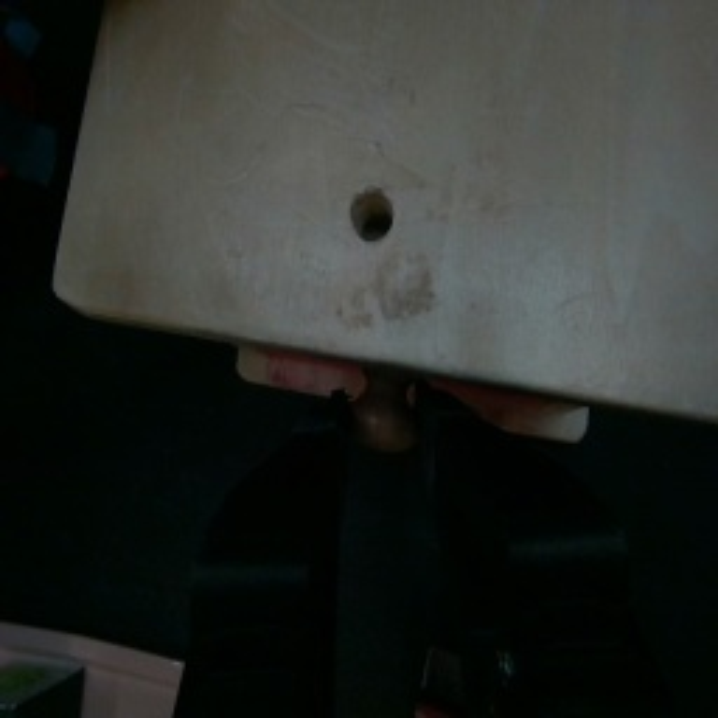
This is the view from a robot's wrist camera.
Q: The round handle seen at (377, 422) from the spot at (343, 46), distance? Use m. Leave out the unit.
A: 0.075
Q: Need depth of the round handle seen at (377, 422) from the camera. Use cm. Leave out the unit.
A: 13.0
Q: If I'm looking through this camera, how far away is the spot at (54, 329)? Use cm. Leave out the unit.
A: 22.5
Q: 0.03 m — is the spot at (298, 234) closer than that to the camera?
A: No.
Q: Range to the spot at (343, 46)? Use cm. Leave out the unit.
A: 9.0
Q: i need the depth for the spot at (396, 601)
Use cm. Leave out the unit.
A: 18.0
